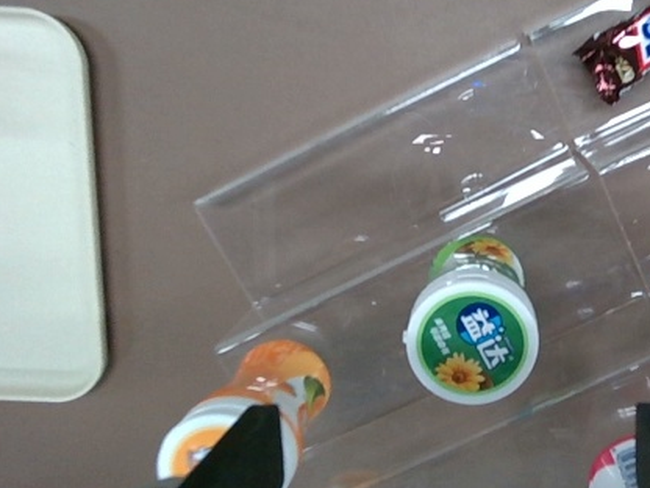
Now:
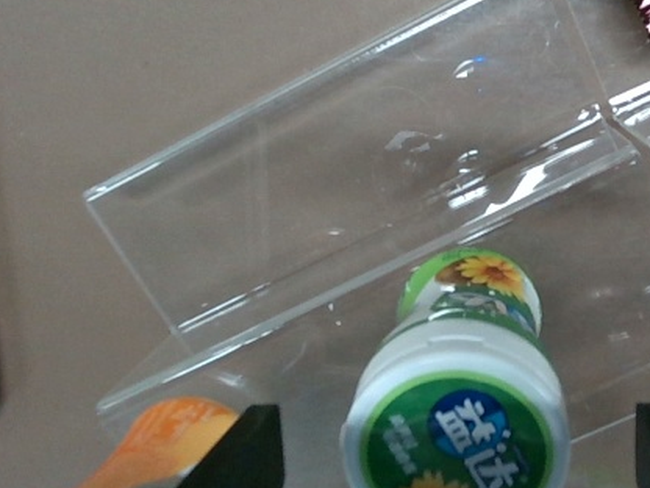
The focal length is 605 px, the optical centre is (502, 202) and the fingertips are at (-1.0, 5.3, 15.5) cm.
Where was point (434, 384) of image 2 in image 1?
[459, 300]
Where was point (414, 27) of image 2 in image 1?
[434, 86]
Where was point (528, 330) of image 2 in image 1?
[513, 279]
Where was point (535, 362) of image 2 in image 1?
[518, 290]
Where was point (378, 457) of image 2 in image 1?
[427, 344]
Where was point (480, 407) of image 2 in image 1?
[486, 313]
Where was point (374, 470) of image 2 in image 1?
[424, 352]
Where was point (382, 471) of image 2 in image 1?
[429, 353]
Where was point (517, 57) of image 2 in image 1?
[508, 106]
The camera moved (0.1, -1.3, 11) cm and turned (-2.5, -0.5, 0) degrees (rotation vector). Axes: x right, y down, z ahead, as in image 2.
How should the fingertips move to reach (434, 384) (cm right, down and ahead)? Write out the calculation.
Match in image 1: (459, 300)
Lens distortion: small
Corrected for the turn = (459, 300) rotated by (2.5, 0.5, 0) degrees = (465, 273)
Parallax in y = 273 − 384 = -111 px
Pixels from centre = 273 − 202 = 71 px
Depth = (focal length × move down − pixels from centre × move ahead) ÷ parallax = (605 × (-1.3) − 71 × 11) ÷ (-111) = (-786.5 − 781) ÷ (-111) = -1567.5 ÷ (-111) = 14.1 cm
Right of the camera = (x − centre x) × depth ÷ focal length = (434 − 502) × 14.1 ÷ 605 = -1.6 cm
Down from the camera = (y − centre y) × depth ÷ focal length = (384 − 202) × 14.1 ÷ 605 = 4.2 cm
From the fingertips = (right, down, depth) − fingertips = (-1.6, 4.2, 14.1) − (-1.0, 5.3, 15.5) = (-0.6, -1.1, -1.4) cm
Between the fingers? maybe
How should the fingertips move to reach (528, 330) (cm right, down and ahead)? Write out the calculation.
Match in image 1: (513, 279)
Lens distortion: small
Corrected for the turn = (513, 279) rotated by (2.5, 0.5, 0) degrees = (518, 252)
Parallax in y = 252 − 330 = -78 px
Pixels from centre = 252 − 202 = 50 px
Depth = (focal length × move down − pixels from centre × move ahead) ÷ parallax = (605 × (-1.3) − 50 × 11) ÷ (-78) = (-786.5 − 550) ÷ (-78) = -1336.5 ÷ (-78) = 17.1 cm
Right of the camera = (x − centre x) × depth ÷ focal length = (528 − 502) × 17.1 ÷ 605 = 0.7 cm
Down from the camera = (y − centre y) × depth ÷ focal length = (330 − 202) × 17.1 ÷ 605 = 3.6 cm
From the fingertips = (right, down, depth) − fingertips = (0.7, 3.6, 17.1) − (-1.0, 5.3, 15.5) = (1.7, -1.7, 1.6) cm
Between the fingers? no
